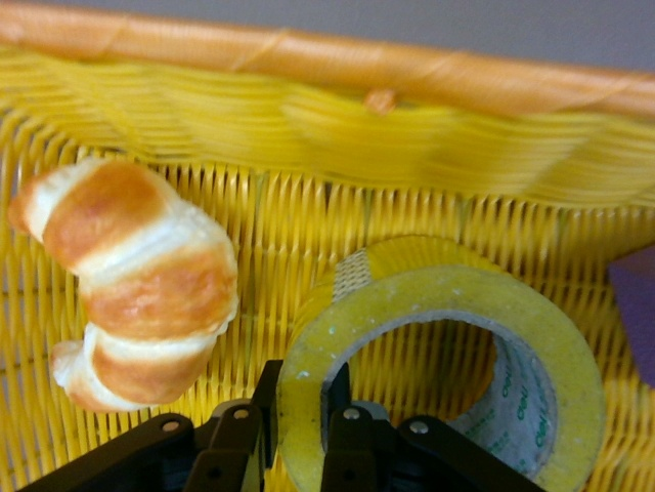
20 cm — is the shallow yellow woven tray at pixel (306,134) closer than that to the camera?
Yes
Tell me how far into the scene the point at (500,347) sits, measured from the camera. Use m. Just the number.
0.174
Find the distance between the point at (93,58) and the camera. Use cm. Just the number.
10.9
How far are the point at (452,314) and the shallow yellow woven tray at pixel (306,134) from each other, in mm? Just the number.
76
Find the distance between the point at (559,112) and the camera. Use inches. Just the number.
4.2
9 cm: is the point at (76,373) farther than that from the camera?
Yes
